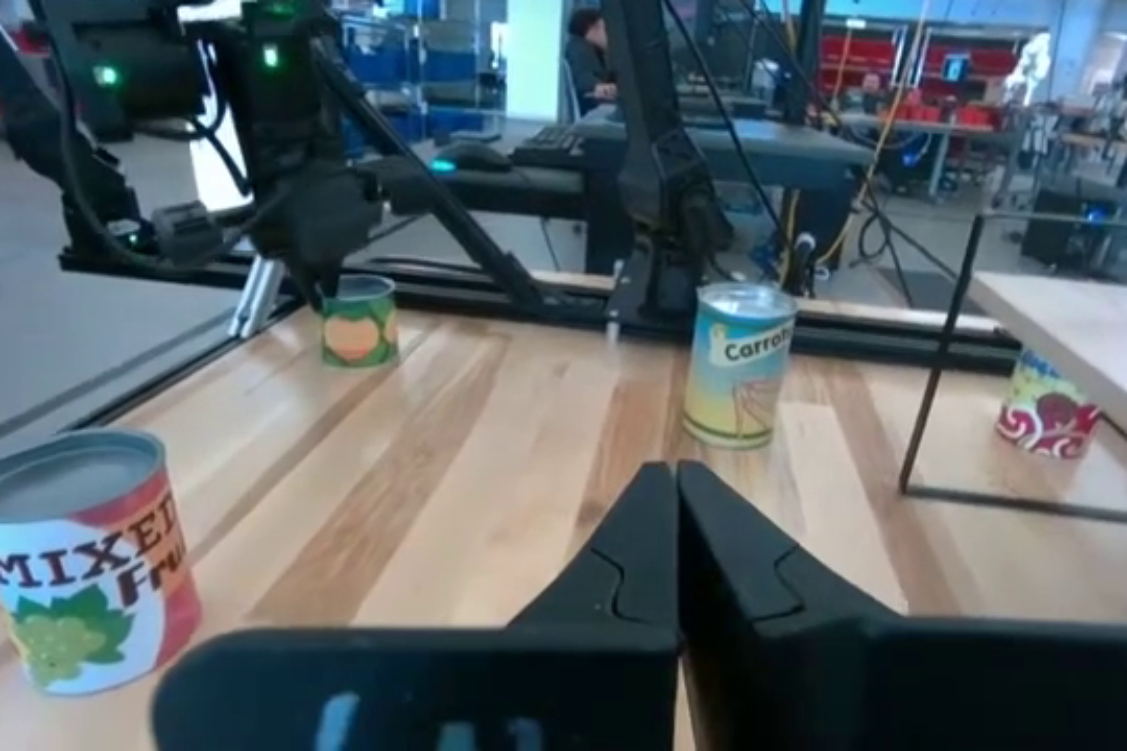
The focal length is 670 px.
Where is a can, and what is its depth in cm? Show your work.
Pixel: (746, 311)
Edges: (727, 447), (750, 284)
Span in pixels = √((750 − 727)² + (447 − 284)²) = 165 px
Real span ≈ 11.5 cm
Distance = focal length × real span / span in pixels = 670 × 11.5 / 165 = 46.7 cm
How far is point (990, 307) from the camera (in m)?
0.348
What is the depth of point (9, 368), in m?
2.096
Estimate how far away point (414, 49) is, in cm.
400.4
